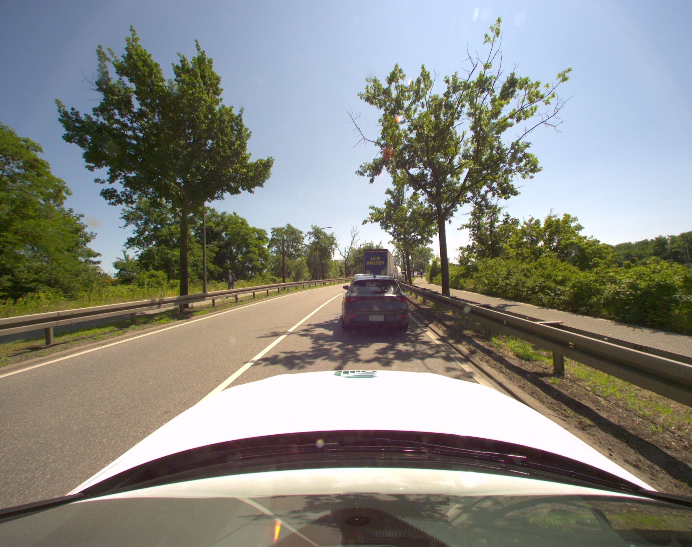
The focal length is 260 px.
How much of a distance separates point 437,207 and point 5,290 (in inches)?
889

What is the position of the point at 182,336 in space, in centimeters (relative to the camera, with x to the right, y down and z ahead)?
(-400, 152, 653)

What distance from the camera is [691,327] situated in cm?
487

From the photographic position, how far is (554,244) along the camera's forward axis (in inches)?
575

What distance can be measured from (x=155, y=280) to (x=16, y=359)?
62.6 ft

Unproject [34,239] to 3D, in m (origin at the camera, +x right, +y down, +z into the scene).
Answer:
(-19.79, -2.14, 17.10)

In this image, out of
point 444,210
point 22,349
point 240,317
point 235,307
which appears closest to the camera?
point 22,349

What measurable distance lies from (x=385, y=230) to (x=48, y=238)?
883 inches

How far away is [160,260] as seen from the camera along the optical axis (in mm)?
25082

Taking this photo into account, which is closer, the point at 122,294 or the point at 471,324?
the point at 471,324

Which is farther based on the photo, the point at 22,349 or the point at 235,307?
the point at 235,307

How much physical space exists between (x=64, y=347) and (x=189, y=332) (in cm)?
216

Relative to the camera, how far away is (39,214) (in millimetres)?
17248

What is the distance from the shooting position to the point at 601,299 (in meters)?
6.75

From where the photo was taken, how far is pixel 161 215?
27263 mm

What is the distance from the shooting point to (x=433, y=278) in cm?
2821

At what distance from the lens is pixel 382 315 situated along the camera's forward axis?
19.6 ft

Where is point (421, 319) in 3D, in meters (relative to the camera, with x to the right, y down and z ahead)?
(2.31, 1.39, 8.01)

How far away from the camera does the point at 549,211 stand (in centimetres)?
1361

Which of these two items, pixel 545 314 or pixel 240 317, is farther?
pixel 240 317

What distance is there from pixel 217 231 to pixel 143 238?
9523 millimetres

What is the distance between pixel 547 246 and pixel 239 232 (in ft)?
115

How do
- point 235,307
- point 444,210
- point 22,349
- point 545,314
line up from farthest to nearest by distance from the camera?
point 235,307
point 444,210
point 545,314
point 22,349
